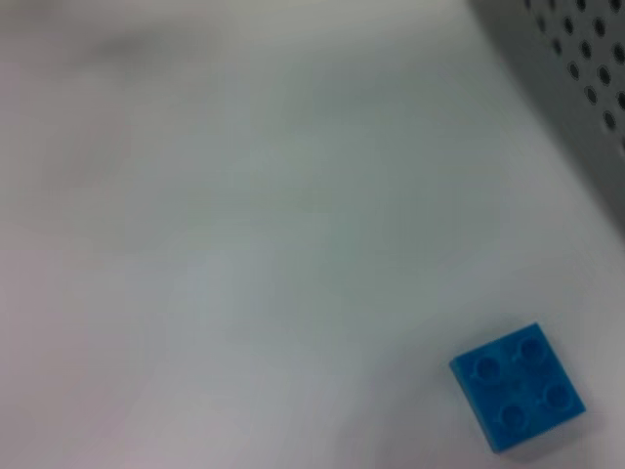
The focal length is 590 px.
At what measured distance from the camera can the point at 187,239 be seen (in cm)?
22.5

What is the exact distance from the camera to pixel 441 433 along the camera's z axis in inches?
7.85

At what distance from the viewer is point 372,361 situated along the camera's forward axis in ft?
0.68

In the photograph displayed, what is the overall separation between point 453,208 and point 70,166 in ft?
0.50

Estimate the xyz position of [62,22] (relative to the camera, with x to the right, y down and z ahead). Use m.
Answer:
(-0.112, -0.093, 0.261)

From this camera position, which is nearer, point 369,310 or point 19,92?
point 369,310

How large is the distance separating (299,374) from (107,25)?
17.2 centimetres

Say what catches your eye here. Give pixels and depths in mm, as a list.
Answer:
- block (517, 386): 193 mm

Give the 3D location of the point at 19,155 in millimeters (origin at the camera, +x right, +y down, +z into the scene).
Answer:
(-120, -32, 240)

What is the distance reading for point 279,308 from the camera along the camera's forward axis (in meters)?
0.21

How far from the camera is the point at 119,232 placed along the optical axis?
22.7 cm

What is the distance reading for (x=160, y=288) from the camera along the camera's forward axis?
21.9 centimetres

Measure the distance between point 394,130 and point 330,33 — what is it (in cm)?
5.3

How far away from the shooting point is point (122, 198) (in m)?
0.23

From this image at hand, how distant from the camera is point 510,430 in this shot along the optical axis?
0.19 meters

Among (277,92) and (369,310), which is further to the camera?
(277,92)

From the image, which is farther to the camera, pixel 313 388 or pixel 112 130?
pixel 112 130

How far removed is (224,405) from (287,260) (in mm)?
56
